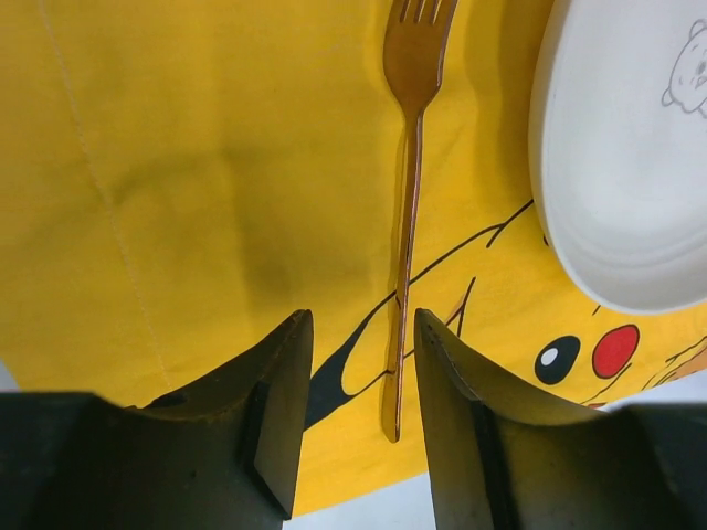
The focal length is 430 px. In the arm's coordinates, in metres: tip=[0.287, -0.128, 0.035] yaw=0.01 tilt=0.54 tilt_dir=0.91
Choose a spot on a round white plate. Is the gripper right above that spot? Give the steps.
Round white plate: at (616, 135)
Where the gripper would land: (346, 297)
Gap right in the picture ≈ 0.111 m
Gap up in the picture ≈ 0.054 m
Picture right, in the arm's axes = (cos(yaw), sin(yaw)) = (cos(0.01), sin(0.01)) = (1.000, 0.010)
Picture up, in the arm's axes = (-sin(yaw), cos(yaw)) = (-0.010, 1.000)
Move = gap right × picture right + gap up × picture up = 0.111 × (1.000, 0.010) + 0.054 × (-0.010, 1.000) = (0.110, 0.055) m
Target = tip + move = (0.287, -0.128) + (0.110, 0.055) = (0.397, -0.073) m
Distance to move = √(0.110² + 0.055²) = 0.123 m
Lined up (within 0.02 m)? 0.123 ≥ 0.02, so no
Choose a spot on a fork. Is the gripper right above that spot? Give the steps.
Fork: at (418, 22)
Where the gripper would land: (346, 297)
Gap right in the picture ≈ 0.021 m
Gap up in the picture ≈ 0.091 m
Picture right, in the arm's axes = (cos(yaw), sin(yaw)) = (cos(0.01), sin(0.01)) = (1.000, 0.010)
Picture up, in the arm's axes = (-sin(yaw), cos(yaw)) = (-0.010, 1.000)
Move = gap right × picture right + gap up × picture up = 0.021 × (1.000, 0.010) + 0.091 × (-0.010, 1.000) = (0.020, 0.091) m
Target = tip + move = (0.287, -0.128) + (0.020, 0.091) = (0.307, -0.037) m
Distance to move = √(0.020² + 0.091²) = 0.093 m
Lined up (within 0.02 m)? 0.093 ≥ 0.02, so no
